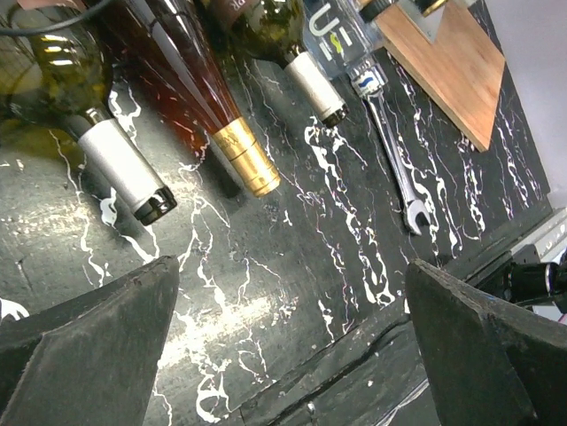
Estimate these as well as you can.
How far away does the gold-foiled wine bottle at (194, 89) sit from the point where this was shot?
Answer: 29.6 centimeters.
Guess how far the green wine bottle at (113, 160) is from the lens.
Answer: 24.5 centimeters.
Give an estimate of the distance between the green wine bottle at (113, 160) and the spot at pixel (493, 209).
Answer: 55.9 centimeters.
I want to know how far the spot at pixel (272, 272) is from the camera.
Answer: 35.8 centimeters.
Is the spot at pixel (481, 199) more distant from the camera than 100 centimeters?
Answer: Nope.
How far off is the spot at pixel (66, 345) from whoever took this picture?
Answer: 7.8 centimeters.
